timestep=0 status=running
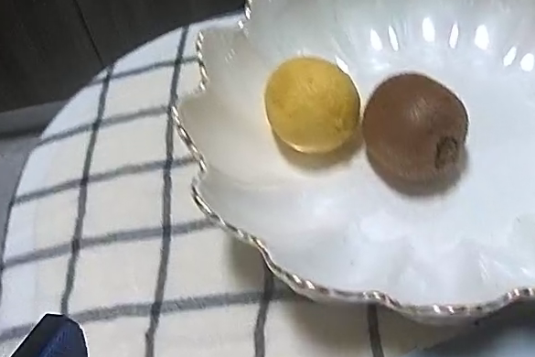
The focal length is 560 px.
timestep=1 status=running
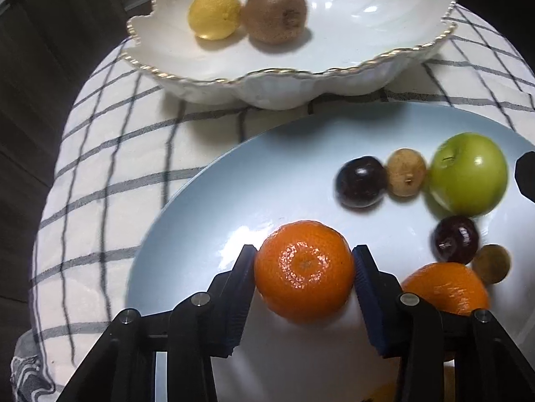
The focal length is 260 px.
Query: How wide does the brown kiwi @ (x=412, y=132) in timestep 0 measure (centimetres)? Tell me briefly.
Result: About 5.8 cm.
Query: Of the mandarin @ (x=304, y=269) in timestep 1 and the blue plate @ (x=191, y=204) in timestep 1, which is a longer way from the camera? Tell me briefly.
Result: The more distant is the blue plate.
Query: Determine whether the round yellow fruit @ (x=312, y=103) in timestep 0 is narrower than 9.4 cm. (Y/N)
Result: Y.
